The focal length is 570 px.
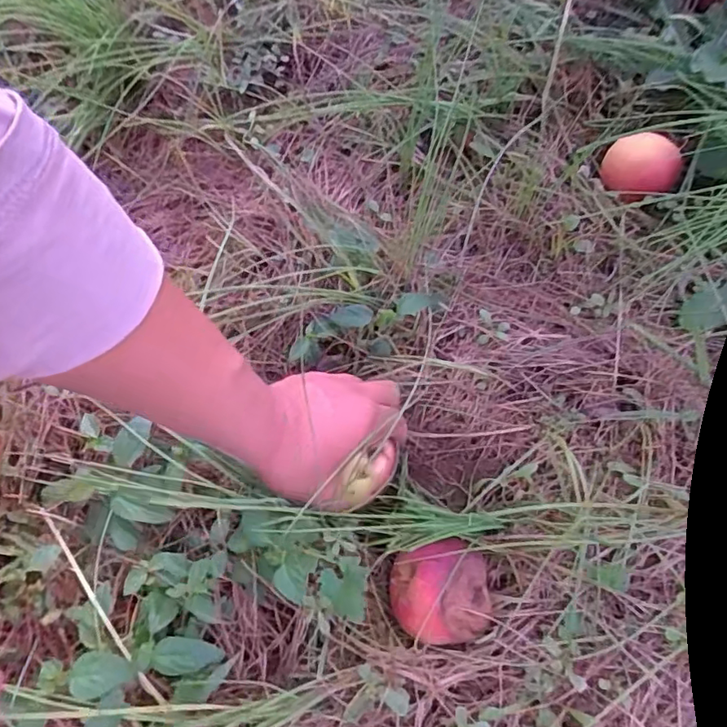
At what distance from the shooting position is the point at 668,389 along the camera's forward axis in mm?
499

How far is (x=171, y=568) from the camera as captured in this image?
0.410m

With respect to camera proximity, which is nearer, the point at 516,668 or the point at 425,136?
the point at 516,668

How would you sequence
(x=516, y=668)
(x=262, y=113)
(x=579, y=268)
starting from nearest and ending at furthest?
(x=516, y=668) → (x=579, y=268) → (x=262, y=113)

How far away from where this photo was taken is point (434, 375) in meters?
0.517

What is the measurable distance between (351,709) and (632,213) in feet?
1.677

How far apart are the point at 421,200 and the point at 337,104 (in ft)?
0.440

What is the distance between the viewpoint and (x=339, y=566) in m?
0.401

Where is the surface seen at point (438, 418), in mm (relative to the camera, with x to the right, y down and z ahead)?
(68, 51, 526)

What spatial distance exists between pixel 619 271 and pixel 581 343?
93mm

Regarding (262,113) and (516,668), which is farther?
(262,113)

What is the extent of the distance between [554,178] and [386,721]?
0.480 m

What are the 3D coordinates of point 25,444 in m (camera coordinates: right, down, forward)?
(-0.315, 0.076, 0.535)

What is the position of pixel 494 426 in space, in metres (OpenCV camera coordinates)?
(0.121, 0.058, 0.528)

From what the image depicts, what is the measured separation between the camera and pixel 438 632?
421mm

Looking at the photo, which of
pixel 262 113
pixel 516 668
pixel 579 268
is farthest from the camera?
pixel 262 113

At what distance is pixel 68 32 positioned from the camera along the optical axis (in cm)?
59.9

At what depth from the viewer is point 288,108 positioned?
61.9 centimetres

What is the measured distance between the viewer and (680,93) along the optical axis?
560mm

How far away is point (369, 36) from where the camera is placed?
65.5 centimetres

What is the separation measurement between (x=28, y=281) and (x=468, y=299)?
0.398 meters

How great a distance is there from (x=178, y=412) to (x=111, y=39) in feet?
1.564

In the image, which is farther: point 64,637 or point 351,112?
point 351,112
